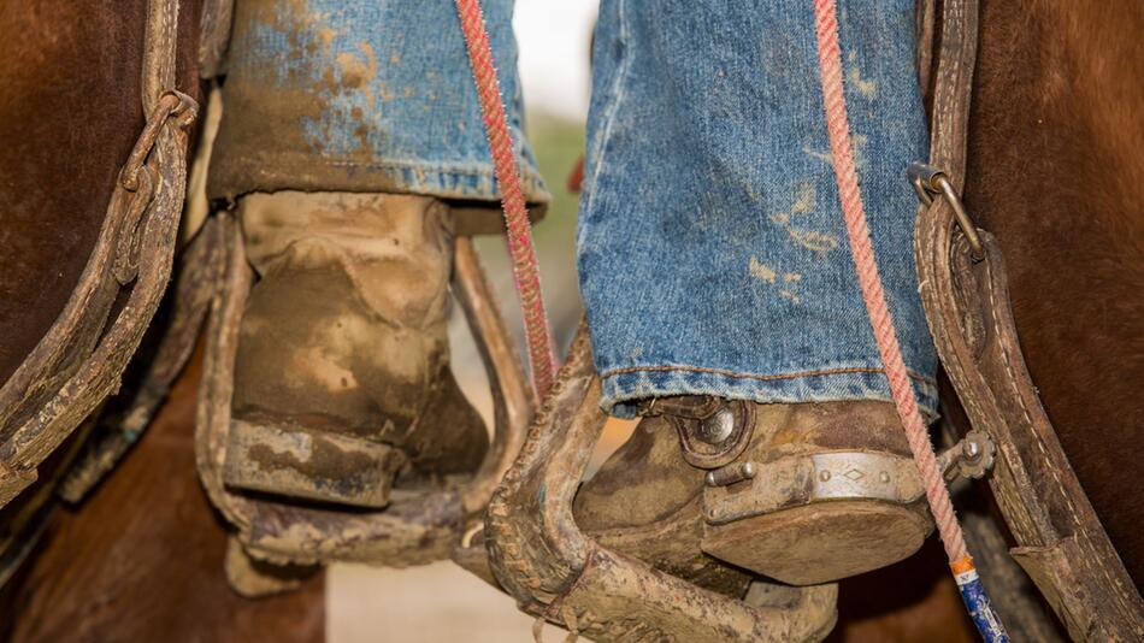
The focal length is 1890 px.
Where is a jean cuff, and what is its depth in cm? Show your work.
Position in the image: (756, 387)
Opposite edges: (602, 384), (935, 387)
Size in pixels = √((935 - 602)² + (387 - 384)²) = 333 px
Physical size ≈ 13.3 cm
Depth = focal length · physical size / size in pixels = 1890 · 13.3 / 333 = 75.5 cm
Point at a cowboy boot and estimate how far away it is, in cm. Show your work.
Position in the image: (760, 493)
Opposite edges: (577, 495), (921, 490)
Size in pixels = √((921 - 577)² + (495 - 490)²) = 344 px
Physical size ≈ 13.8 cm
Depth = focal length · physical size / size in pixels = 1890 · 13.8 / 344 = 75.8 cm
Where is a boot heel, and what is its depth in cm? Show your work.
Position in the image: (818, 517)
Opposite edges: (705, 526), (924, 507)
Size in pixels = √((924 - 705)² + (526 - 507)²) = 220 px
Physical size ≈ 8.7 cm
Depth = focal length · physical size / size in pixels = 1890 · 8.7 / 220 = 74.7 cm
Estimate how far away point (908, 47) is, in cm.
76.9
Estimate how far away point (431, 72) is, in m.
0.852
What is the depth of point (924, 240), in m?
0.754
